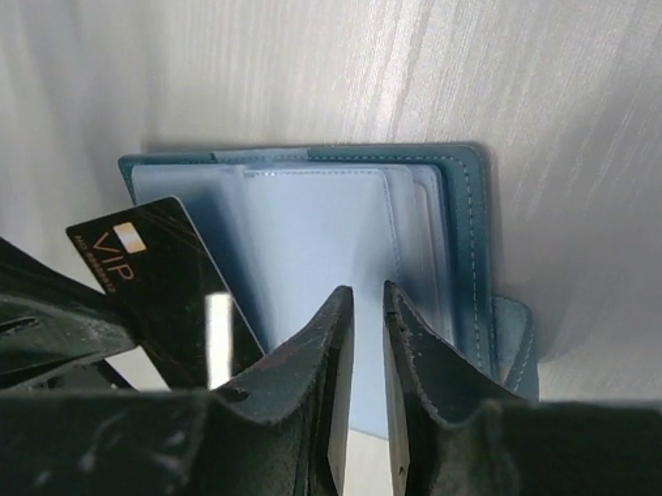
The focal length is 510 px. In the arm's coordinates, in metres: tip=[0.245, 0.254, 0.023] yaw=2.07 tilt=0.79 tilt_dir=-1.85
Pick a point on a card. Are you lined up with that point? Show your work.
Card: at (145, 253)
Going straight down, the gripper lands at: (376, 291)
Gap right in the image ≈ -0.089 m
Gap up in the image ≈ -0.004 m
Image right, in the arm's axes = (cos(yaw), sin(yaw)) = (cos(2.07), sin(2.07)) = (-0.479, 0.878)
Image up, in the arm's axes = (-sin(yaw), cos(yaw)) = (-0.878, -0.479)
Move = gap right × image right + gap up × image up = -0.089 × (-0.479, 0.878) + (-0.004) × (-0.878, -0.479) = (0.046, -0.076) m
Target = tip + move = (0.245, 0.254) + (0.046, -0.076) = (0.291, 0.178) m
Length of the move = √(0.046² + (-0.076)²) = 0.089 m
Lined up (within 0.02 m)? 0.089 ≥ 0.02, so no
